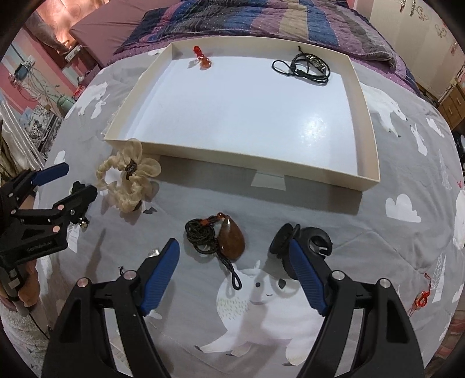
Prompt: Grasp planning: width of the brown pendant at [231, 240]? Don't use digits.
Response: two centimetres

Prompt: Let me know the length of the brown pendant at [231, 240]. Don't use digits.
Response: four centimetres

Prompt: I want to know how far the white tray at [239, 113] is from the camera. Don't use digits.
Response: twenty-one centimetres

